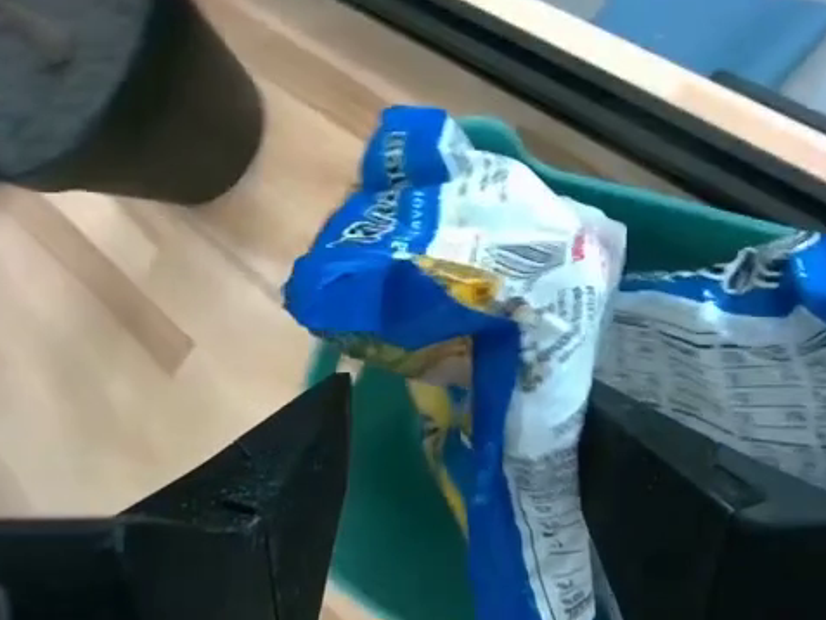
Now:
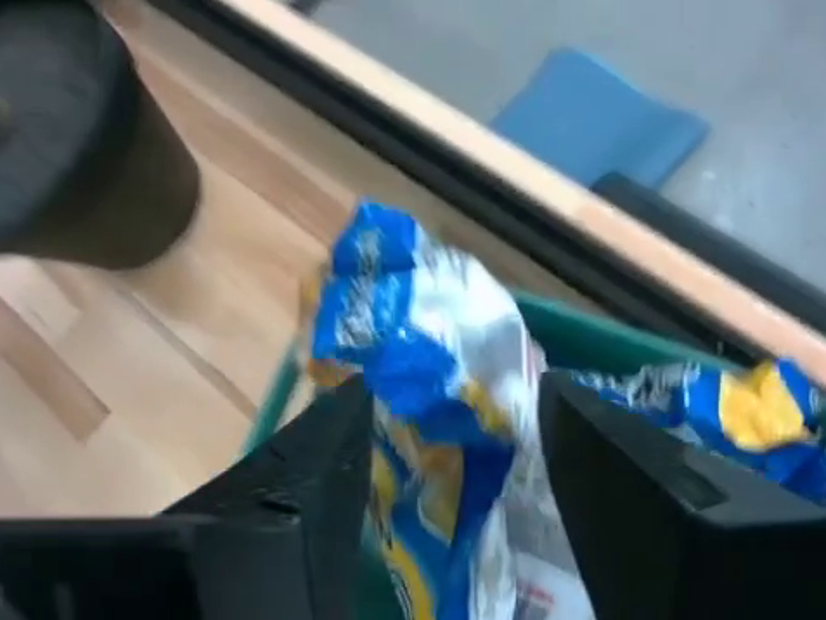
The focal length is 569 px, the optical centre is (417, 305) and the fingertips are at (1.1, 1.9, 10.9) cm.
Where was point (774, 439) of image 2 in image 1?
out of view
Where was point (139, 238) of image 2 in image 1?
[205, 170]
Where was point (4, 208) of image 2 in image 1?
[63, 138]
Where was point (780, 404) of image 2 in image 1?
out of view
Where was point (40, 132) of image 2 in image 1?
[94, 58]
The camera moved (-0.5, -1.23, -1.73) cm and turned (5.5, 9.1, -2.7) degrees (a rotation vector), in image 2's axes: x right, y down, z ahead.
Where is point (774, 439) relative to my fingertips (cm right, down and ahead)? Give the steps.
Same point in image 1: out of view, so can't triangulate
Depth ≈ 16.3 cm
Right of the camera ≈ 10.4 cm
Down from the camera ≈ 3.9 cm
From the fingertips = (right, down, depth) - fingertips = (10.4, 3.9, 16.3) - (1.1, 1.9, 10.9) = (9.3, 2.0, 5.4) cm
Is that point where the fingertips would close? no
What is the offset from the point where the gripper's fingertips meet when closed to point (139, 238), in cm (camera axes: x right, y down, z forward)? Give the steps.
Same point in image 1: (205, 170)
Lens distortion: small
Corrected for the turn = (205, 170) rotated by (-5.5, -9.1, 2.7) degrees = (106, 206)
Shift in x = 106 - 139 = -33 px
Pixels from centre = 106 - 417 = -311 px
Depth = (focal length * move right - pixels from centre * move ahead) / shift = (569 * (-0.5) - (-311) * (-1.73)) / (-33) = (-284.5 - 538.03) / (-33) = -822.53 / (-33) = 24.9 cm
Right of the camera = (x - centre x) * depth / focal length = (139 - 417) * 24.9 / 569 = -12.2 cm
Down from the camera = (y - centre y) * depth / focal length = (238 - 305) * 24.9 / 569 = -2.9 cm
From the fingertips = (right, down, depth) - fingertips = (-12.2, -2.9, 24.9) - (1.1, 1.9, 10.9) = (-13.3, -4.8, 14.0) cm
Is that point where the fingertips would close? no
